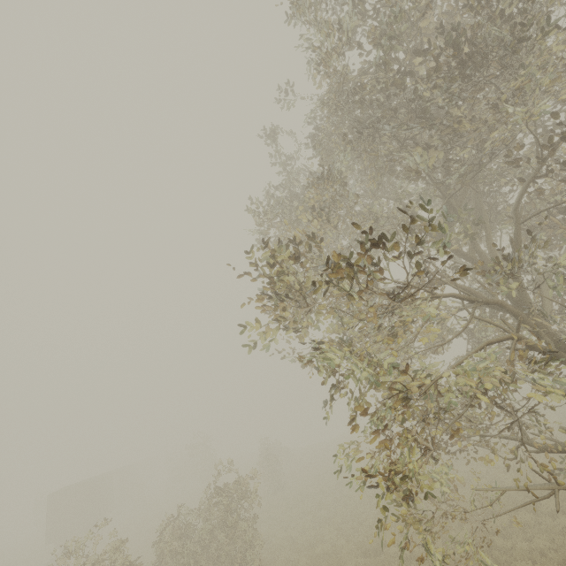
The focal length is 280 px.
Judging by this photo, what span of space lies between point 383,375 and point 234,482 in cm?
1201

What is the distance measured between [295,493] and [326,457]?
9.44m

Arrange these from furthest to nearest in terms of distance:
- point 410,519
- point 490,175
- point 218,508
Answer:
point 218,508 → point 490,175 → point 410,519

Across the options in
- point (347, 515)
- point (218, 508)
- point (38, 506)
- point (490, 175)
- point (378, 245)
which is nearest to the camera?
point (378, 245)

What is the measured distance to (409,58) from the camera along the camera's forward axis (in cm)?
596

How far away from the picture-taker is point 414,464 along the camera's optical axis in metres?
4.11

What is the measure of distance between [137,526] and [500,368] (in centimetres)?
3469

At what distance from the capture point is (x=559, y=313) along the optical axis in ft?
25.9

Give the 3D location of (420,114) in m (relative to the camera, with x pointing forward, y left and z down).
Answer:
(5.55, -2.70, -3.30)

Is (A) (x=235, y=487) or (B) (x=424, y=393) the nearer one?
(B) (x=424, y=393)

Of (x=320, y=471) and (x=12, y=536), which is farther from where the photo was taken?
(x=12, y=536)

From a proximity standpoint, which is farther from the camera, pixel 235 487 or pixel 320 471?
pixel 320 471

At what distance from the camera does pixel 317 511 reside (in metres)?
17.5

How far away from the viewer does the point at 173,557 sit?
11.2 m

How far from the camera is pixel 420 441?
4.10 meters

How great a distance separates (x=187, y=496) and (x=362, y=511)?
95.3ft

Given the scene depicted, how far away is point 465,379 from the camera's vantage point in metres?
3.89

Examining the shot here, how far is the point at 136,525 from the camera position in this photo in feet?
92.4

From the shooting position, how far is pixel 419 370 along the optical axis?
5.06m
